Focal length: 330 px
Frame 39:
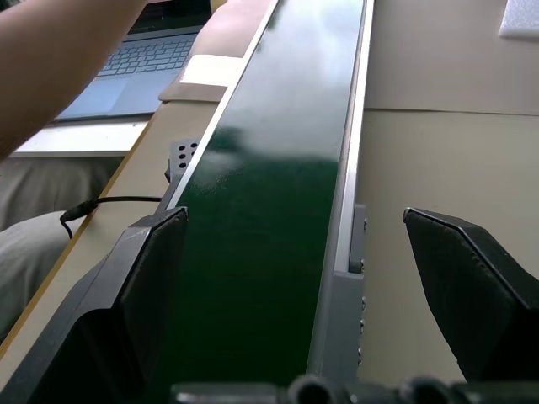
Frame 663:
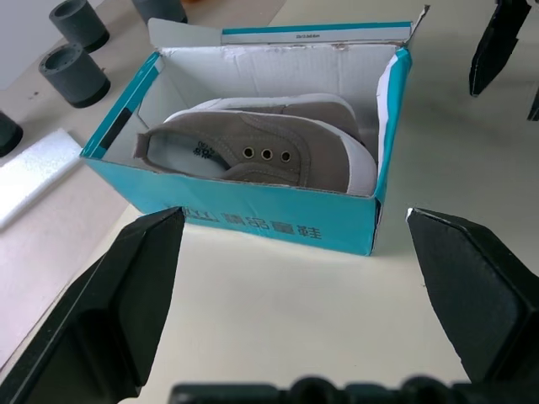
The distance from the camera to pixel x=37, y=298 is 0.303 metres.
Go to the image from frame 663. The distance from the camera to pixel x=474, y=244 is 0.073 metres.
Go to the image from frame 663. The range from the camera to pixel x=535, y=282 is 0.063 metres.
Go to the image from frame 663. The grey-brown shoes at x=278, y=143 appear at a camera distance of 0.234 metres.
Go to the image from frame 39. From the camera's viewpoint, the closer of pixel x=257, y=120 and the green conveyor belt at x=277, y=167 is the green conveyor belt at x=277, y=167.
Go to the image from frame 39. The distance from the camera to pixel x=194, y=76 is 0.363 metres.
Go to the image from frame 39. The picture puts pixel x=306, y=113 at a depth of 0.198 metres.
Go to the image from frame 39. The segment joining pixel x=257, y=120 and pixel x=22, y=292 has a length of 0.381 metres.
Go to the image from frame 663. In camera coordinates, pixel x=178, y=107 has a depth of 0.331 metres.
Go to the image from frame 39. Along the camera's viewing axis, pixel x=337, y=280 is 0.135 metres out.
